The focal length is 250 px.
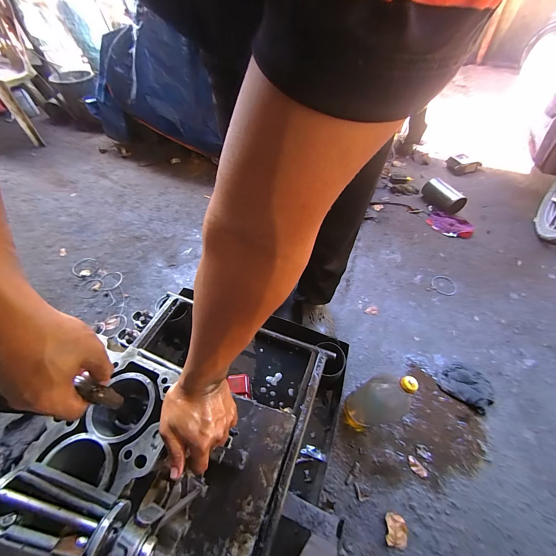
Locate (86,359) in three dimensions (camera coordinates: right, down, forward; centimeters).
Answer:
(-19.1, 8.1, 24.8)

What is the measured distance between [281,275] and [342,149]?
0.300 feet

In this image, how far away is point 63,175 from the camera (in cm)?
156.0

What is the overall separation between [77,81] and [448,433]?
3.117 meters

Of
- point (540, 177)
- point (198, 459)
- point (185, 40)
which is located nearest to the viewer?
point (198, 459)

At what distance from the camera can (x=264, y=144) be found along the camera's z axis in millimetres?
123

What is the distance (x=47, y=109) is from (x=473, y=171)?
318.7cm

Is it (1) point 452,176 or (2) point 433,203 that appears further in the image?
(1) point 452,176

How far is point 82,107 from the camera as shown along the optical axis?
6.228ft

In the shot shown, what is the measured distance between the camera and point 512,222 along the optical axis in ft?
4.306

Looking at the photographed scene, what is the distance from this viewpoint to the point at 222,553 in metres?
0.437

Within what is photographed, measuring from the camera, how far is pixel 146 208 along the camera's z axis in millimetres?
1375

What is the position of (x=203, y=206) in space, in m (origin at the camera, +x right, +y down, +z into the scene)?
(-0.413, -0.394, 1.378)

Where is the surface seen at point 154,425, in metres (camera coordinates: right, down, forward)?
(-0.165, 0.197, 0.332)

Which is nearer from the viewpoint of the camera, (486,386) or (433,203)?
(486,386)

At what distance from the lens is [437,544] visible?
60.4 cm

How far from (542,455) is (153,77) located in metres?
2.274

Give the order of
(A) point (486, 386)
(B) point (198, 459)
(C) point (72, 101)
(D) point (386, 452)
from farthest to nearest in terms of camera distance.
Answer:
1. (C) point (72, 101)
2. (A) point (486, 386)
3. (D) point (386, 452)
4. (B) point (198, 459)

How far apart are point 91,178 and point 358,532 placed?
2.026m

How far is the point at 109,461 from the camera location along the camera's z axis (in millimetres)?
308

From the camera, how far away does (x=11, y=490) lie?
0.244m

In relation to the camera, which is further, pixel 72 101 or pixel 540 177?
pixel 72 101

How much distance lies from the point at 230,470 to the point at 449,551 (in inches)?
22.82
